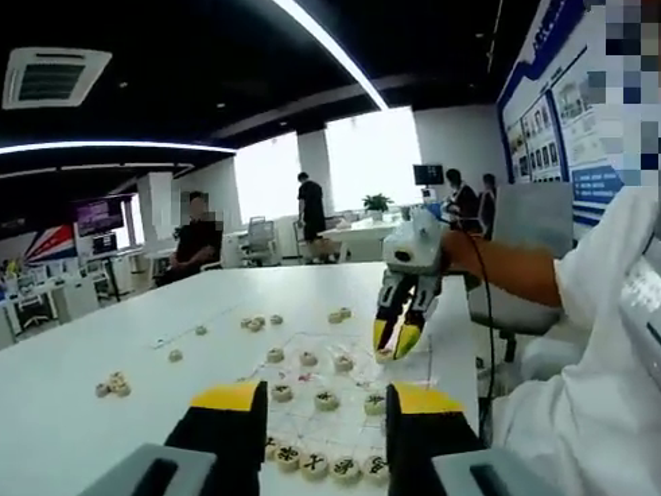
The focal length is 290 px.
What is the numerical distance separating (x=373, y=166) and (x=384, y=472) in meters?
4.872

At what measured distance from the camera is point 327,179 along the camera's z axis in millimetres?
5059

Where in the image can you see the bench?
(69, 433)

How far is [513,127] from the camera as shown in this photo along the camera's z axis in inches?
123.93

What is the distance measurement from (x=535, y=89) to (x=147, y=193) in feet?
23.047

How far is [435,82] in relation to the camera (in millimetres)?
3542

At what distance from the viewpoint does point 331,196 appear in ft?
16.663

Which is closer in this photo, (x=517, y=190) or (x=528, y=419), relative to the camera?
(x=528, y=419)

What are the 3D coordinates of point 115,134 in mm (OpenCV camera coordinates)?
(-3332, -1822, 3246)

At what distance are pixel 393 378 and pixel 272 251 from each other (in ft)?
14.424

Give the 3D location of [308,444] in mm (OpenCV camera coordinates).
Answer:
(-19, 195, 236)

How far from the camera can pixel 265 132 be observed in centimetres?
525.6

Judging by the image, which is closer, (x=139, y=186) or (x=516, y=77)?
(x=516, y=77)

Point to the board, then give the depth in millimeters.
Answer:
[318, 379], 359 millimeters

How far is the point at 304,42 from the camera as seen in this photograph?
2626 millimetres

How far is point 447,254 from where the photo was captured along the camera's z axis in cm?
44.2

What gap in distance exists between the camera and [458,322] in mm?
459

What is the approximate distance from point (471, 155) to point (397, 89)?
1.613 m

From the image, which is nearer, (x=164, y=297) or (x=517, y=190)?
(x=164, y=297)
